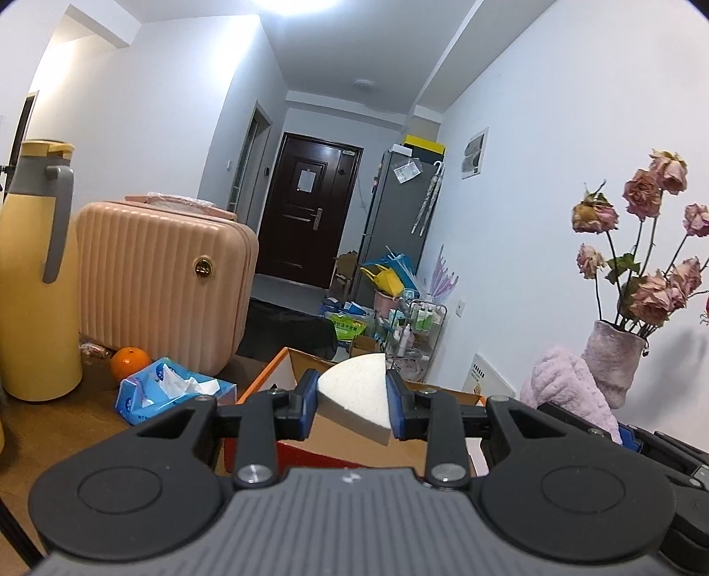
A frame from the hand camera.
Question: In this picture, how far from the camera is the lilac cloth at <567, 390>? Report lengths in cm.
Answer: It's about 15.3 cm away.

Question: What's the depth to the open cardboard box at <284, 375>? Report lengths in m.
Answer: I'd estimate 0.467 m.

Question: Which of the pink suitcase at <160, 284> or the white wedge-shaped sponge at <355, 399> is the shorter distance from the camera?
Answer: The white wedge-shaped sponge is in front.

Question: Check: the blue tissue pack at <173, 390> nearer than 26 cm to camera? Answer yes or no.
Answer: No.

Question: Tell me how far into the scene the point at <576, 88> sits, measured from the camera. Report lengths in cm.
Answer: Maybe 93.0 cm.

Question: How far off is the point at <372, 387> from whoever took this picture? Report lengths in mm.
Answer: 133 mm, roughly.

